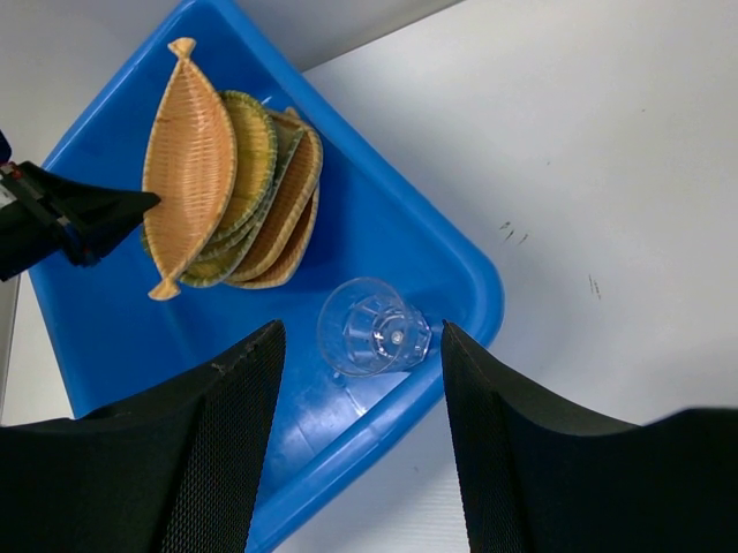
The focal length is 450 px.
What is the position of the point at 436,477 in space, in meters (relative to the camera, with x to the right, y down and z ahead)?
(0.052, 0.187, 0.413)

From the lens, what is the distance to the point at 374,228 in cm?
49.6

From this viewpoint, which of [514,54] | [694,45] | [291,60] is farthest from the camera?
[291,60]

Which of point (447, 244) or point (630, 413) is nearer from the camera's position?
point (447, 244)

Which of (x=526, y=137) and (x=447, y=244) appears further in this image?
(x=526, y=137)

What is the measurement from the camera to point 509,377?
0.318 feet

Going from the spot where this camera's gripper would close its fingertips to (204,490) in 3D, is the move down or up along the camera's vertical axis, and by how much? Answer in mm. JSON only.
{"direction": "down", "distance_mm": 21}

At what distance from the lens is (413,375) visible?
296 millimetres

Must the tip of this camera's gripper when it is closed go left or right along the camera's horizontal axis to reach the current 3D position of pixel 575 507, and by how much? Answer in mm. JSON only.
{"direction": "right", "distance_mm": 30}

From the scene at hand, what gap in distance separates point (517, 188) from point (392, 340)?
0.193 metres

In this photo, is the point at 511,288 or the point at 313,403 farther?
the point at 313,403

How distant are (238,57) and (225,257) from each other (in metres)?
0.255

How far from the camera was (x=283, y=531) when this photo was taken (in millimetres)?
307

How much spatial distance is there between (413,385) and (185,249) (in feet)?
0.893

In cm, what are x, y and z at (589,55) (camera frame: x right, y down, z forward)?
(21.0, -21.7, 44.6)

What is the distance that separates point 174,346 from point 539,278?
1.437 feet

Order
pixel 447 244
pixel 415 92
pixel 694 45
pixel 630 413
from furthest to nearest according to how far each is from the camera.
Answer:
pixel 415 92 → pixel 694 45 → pixel 630 413 → pixel 447 244

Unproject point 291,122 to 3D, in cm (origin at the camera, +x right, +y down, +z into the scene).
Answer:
(-10.0, -17.1, 51.3)

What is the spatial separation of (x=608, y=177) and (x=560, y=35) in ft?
0.554

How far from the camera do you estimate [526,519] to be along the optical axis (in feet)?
0.219

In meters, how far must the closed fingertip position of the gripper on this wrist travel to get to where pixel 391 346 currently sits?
0.280

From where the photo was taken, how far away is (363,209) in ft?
1.660

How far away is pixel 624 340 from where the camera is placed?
1.235 feet

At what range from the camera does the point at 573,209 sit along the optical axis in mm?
418

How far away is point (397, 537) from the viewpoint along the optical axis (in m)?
0.414

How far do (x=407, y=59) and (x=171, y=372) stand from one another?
1.530 ft

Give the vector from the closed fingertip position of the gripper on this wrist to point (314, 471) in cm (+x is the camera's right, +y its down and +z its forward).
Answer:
(-3.8, 11.4, 15.3)
